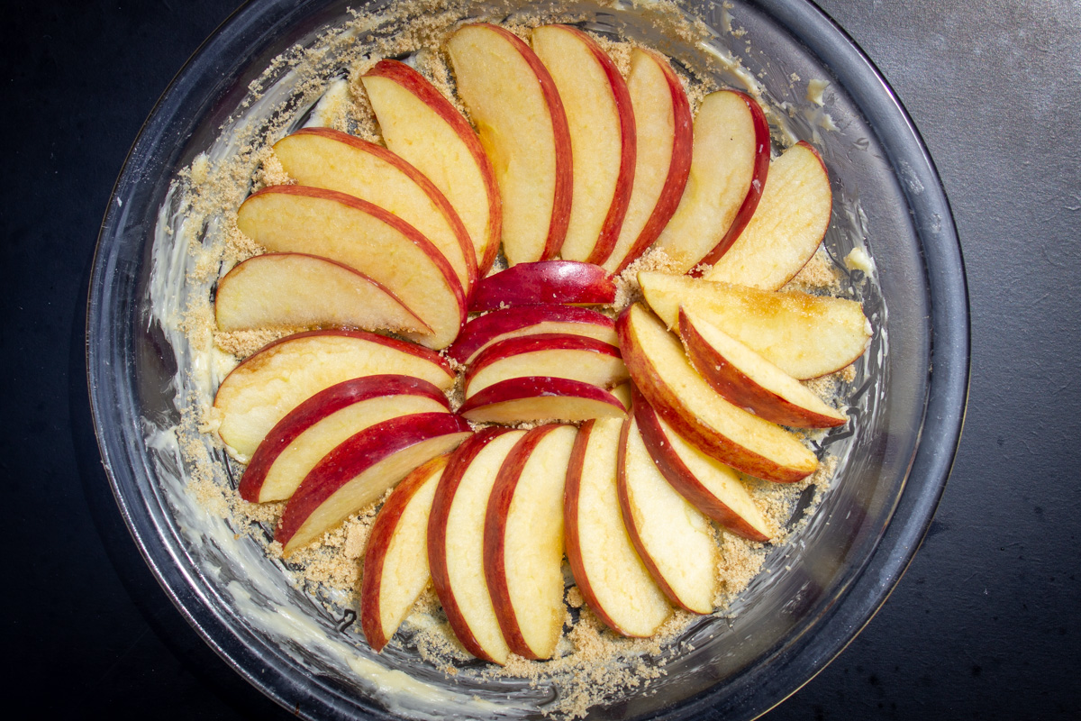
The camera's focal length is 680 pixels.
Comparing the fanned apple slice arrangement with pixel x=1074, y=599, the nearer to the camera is the fanned apple slice arrangement.
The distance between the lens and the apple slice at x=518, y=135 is 7.8 inches.
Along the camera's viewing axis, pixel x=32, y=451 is 9.0 inches out.
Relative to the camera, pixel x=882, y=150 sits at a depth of 7.9 inches.
